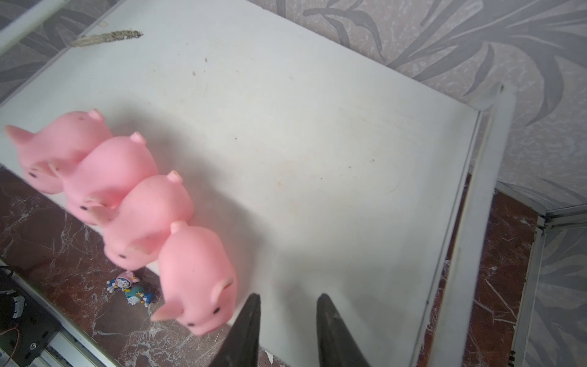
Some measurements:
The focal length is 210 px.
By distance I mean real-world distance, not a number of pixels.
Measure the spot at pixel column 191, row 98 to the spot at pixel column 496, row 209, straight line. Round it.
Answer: Around 67 centimeters
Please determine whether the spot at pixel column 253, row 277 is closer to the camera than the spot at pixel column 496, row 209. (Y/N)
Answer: Y
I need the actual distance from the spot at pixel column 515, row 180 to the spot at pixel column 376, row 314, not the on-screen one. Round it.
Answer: Around 66 centimeters
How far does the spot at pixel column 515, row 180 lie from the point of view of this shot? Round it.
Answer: Around 51 centimeters
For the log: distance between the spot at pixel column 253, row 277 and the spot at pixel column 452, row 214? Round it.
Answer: Around 13 centimeters
